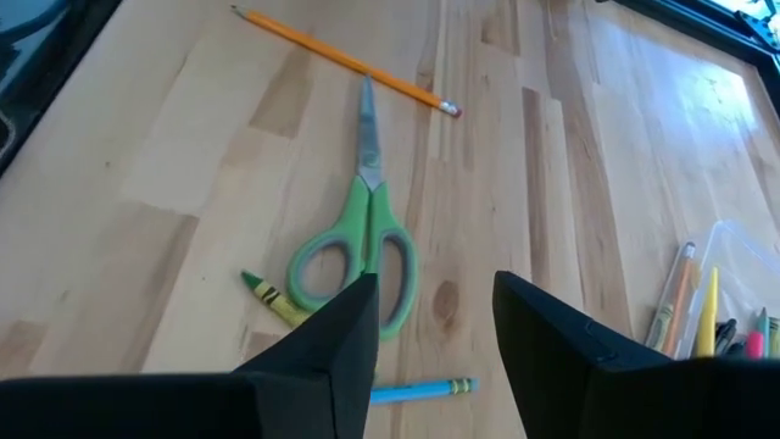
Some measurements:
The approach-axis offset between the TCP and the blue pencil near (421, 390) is 7.7 cm.
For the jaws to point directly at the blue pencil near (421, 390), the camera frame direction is down.
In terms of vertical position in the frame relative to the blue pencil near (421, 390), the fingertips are further up.
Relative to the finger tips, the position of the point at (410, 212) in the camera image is higher.
